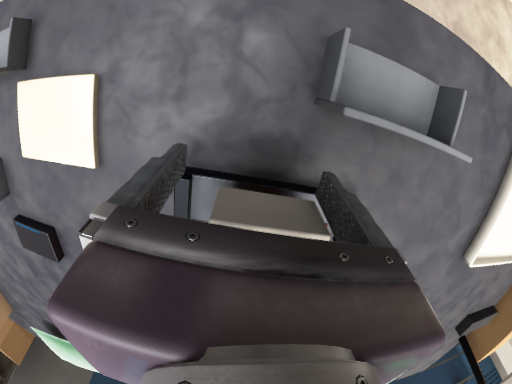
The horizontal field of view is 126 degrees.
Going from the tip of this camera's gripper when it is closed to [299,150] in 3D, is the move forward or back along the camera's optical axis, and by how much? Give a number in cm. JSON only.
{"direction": "forward", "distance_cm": 2.9}

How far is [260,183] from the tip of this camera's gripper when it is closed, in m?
0.029

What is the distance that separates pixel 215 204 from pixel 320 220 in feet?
0.244

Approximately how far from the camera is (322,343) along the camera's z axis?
4.3 cm

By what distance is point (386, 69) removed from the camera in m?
0.172

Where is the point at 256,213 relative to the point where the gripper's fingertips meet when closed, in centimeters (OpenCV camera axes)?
(0.2, 3.1, -3.1)

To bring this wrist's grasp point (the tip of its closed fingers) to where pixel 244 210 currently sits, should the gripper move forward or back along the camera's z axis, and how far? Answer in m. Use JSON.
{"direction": "back", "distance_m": 0.031}

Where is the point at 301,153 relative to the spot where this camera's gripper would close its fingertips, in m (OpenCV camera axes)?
(0.045, -0.019, 0.031)

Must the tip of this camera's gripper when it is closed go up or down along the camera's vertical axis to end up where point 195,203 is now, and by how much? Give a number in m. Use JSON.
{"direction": "down", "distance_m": 0.028}

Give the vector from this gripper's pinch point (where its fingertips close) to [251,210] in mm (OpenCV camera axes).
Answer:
(-2, 30, -29)

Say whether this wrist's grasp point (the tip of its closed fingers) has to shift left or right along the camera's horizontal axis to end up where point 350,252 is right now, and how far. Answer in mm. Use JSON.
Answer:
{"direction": "right", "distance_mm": 35}

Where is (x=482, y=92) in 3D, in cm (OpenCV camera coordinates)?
(29.1, -12.8, 17.6)

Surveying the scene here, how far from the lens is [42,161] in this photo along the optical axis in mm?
208

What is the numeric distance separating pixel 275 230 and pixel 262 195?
4.4 cm

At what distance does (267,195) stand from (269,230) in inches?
1.77

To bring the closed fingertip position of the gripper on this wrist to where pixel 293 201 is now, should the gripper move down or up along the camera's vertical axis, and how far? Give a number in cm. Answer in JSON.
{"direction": "down", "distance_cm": 2.5}

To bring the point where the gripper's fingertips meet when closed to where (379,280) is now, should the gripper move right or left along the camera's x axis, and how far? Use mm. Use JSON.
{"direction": "right", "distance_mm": 42}

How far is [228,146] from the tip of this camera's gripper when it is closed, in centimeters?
4.4

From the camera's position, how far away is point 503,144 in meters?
0.204

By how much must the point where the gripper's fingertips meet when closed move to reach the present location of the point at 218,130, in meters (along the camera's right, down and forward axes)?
(-0.033, -0.039, 0.020)
